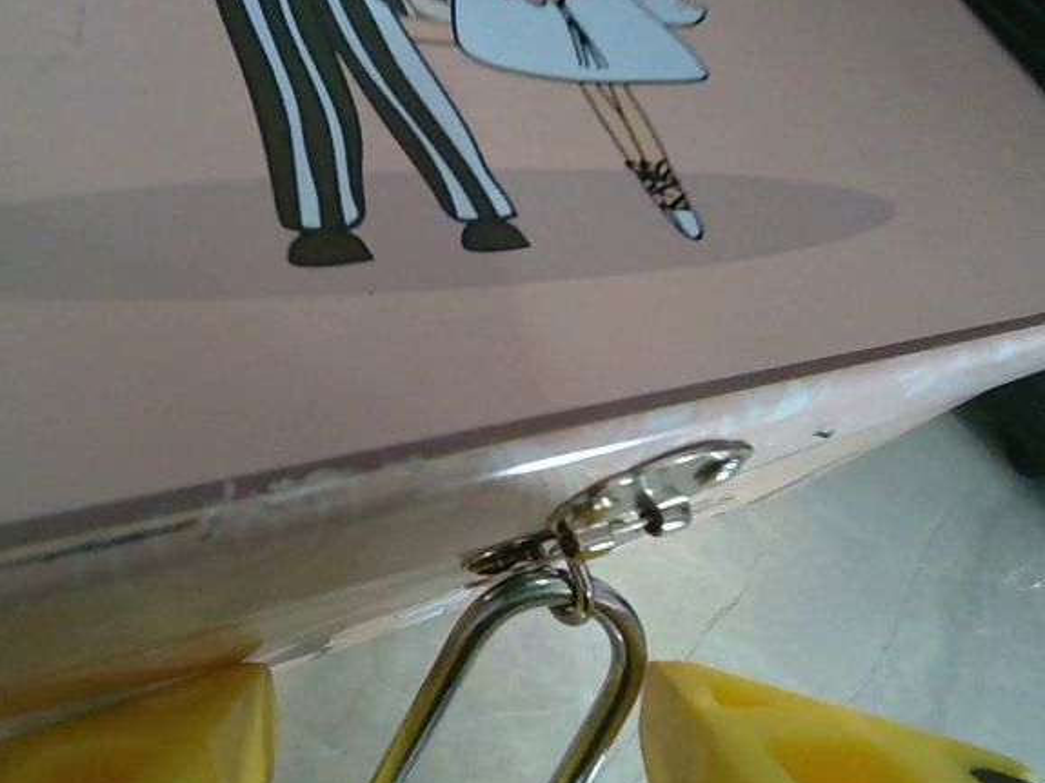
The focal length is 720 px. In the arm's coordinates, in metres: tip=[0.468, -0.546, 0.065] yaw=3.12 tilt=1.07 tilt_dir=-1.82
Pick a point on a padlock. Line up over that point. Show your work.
Padlock: at (558, 591)
Spot straight below the gripper: (386, 740)
Gap right in the picture ≈ 0.003 m
Gap up in the picture ≈ 0.007 m
Picture right, in the arm's axes = (cos(yaw), sin(yaw)) = (cos(3.12), sin(3.12)) = (-1.000, 0.022)
Picture up, in the arm's axes = (-sin(yaw), cos(yaw)) = (-0.022, -1.000)
Move = gap right * picture right + gap up * picture up = 0.003 * (-1.000, 0.022) + 0.007 * (-0.022, -1.000) = (-0.003, -0.007) m
Goal = tip + move = (0.468, -0.546) + (-0.003, -0.007) = (0.465, -0.553) m
Length of the move = sqrt((-0.003)^2 + (-0.007)^2) = 0.008 m
Lined up already (within 0.02 m)? 0.008 < 0.02, so yes
